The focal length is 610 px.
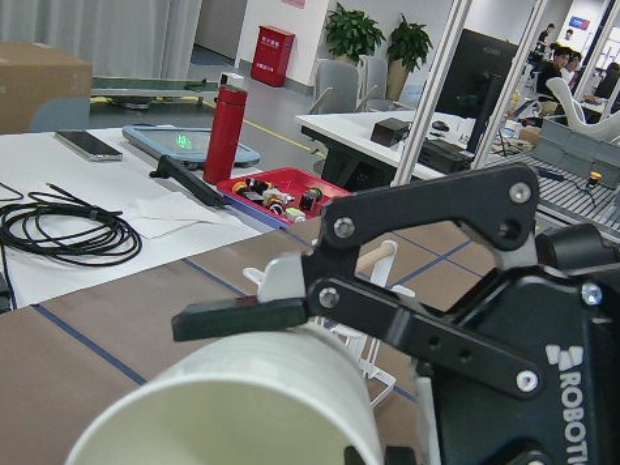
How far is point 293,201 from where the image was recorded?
1425mm

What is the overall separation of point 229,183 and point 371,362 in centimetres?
69.3

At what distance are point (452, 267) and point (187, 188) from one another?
597mm

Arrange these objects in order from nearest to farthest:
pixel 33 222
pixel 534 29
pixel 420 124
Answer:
pixel 33 222
pixel 420 124
pixel 534 29

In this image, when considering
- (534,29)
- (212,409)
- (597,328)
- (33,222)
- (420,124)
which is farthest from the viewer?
(534,29)

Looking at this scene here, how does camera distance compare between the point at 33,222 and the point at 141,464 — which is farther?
the point at 33,222

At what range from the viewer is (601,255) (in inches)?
8.03

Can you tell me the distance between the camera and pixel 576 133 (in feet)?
7.620

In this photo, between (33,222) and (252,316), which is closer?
(252,316)

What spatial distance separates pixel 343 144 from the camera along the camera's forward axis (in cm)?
218.4

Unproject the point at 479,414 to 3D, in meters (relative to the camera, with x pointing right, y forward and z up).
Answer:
(0.047, 0.164, -0.051)

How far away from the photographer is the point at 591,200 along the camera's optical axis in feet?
6.598

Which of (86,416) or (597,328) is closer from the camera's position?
(597,328)

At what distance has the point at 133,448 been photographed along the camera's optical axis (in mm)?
171

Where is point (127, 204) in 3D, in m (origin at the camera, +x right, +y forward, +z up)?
(-0.358, 1.214, 0.054)

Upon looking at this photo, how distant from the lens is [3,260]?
920mm

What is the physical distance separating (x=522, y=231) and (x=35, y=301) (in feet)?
2.708

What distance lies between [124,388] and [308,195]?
33.40 inches

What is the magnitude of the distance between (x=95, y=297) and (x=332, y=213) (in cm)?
66.9

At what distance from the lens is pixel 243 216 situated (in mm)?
1297

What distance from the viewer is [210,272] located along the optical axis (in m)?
0.900

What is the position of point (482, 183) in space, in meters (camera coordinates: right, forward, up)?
(0.046, 0.161, 0.013)

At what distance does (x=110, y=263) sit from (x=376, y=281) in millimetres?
492
